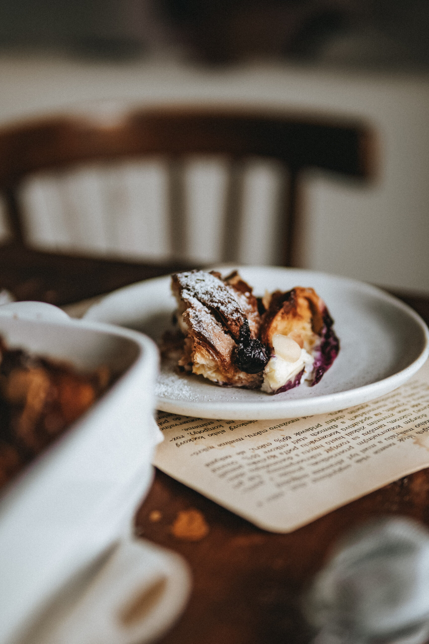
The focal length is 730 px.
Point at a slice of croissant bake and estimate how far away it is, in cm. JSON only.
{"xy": [219, 328], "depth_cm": 39.4}
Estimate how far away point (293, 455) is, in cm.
33.1
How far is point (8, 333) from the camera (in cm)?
27.5
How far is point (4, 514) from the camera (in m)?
0.22
